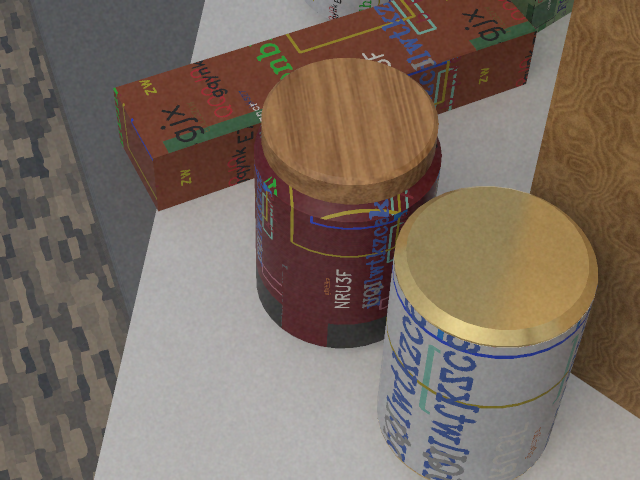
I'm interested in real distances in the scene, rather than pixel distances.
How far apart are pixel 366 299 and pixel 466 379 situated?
0.279 feet

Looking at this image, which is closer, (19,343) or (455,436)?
(455,436)

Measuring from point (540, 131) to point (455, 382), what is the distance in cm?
22.8

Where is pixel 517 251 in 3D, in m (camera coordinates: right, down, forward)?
(0.071, 0.004, 0.470)

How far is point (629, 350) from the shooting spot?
1.745ft

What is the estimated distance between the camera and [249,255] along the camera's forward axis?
606mm

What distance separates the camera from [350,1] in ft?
2.253

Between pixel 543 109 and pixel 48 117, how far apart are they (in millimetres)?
1211

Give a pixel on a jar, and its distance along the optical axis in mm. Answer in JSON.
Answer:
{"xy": [339, 194], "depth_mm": 493}

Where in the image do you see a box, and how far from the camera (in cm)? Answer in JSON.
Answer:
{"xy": [225, 95], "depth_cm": 61.7}

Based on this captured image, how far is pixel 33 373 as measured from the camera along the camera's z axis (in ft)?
4.967

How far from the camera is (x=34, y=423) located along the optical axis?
4.828 ft

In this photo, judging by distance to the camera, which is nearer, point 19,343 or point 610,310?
point 610,310

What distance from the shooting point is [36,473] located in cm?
143.2

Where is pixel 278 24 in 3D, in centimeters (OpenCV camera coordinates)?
(-2.3, -11.7, 70.8)

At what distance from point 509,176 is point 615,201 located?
0.523ft

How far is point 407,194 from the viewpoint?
0.506 metres

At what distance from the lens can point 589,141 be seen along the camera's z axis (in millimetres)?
474

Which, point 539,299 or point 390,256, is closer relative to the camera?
point 539,299
